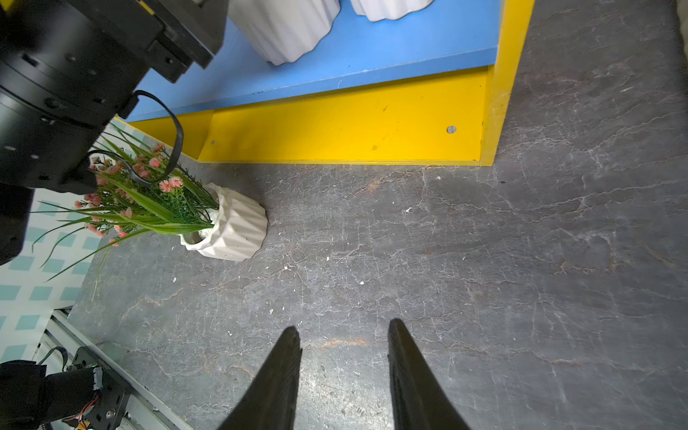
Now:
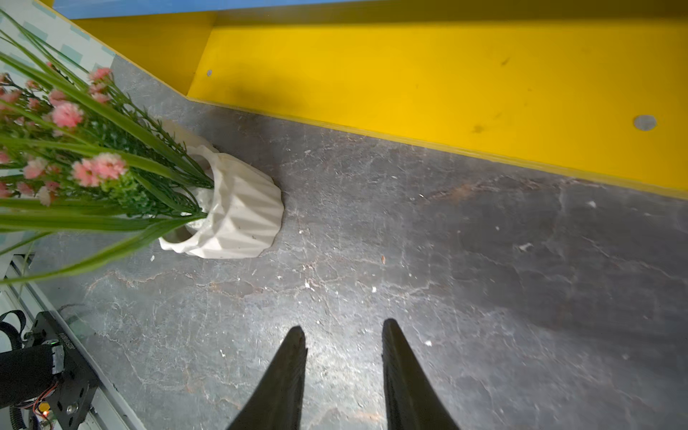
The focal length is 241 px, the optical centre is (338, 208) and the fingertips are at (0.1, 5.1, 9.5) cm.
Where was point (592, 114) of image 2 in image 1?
[429, 129]
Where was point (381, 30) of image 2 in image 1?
[318, 101]
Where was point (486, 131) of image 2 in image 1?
[379, 148]
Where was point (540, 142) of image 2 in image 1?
[406, 148]
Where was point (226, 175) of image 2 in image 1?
[226, 197]
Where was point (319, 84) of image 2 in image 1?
[284, 137]
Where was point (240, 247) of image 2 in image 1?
[239, 245]
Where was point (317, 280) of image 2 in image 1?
[292, 262]
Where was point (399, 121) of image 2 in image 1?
[333, 151]
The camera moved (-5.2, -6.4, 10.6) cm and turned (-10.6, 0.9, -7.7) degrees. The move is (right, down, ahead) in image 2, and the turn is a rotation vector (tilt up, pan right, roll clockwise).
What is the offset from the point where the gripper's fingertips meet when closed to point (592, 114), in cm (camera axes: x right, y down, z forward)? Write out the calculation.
Match in image 1: (429, 129)
Lens distortion: small
With the camera's turn undone = (429, 129) rotated by (10.6, -0.9, 7.7) degrees = (445, 91)
Shift in x = 445 - 592 = -147 px
Pixels from centre = 445 - 338 = 107 px
Depth = (focal length * move right - pixels from centre * move ahead) / shift = (241 * (-5.2) - 107 * 10.6) / (-147) = (-1253.2 - 1134.2) / (-147) = -2387.4 / (-147) = 16.2 cm
Right of the camera ≈ 17.2 cm
Down from the camera ≈ -5.9 cm
From the fingertips = (right, down, depth) - fingertips = (17.2, -5.9, 16.2) - (0.1, 5.1, 9.5) = (17.1, -11.0, 6.7) cm
Would closing now pinch that exact spot? no
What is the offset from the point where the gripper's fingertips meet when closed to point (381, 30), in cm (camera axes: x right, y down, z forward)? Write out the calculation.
Match in image 1: (318, 101)
Lens distortion: small
With the camera's turn undone = (318, 101) rotated by (10.6, -0.9, 7.7) degrees = (331, 40)
Shift in x = 331 - 381 = -50 px
Pixels from centre = 331 - 338 = -7 px
Depth = (focal length * move right - pixels from centre * move ahead) / shift = (241 * (-5.2) - (-7) * 10.6) / (-50) = (-1253.2 - (-74.2)) / (-50) = -1179 / (-50) = 23.6 cm
Right of the camera ≈ 4.3 cm
Down from the camera ≈ -16.3 cm
From the fingertips = (right, down, depth) - fingertips = (4.3, -16.3, 23.6) - (0.1, 5.1, 9.5) = (4.2, -21.4, 14.1) cm
Would closing now pinch that exact spot? no
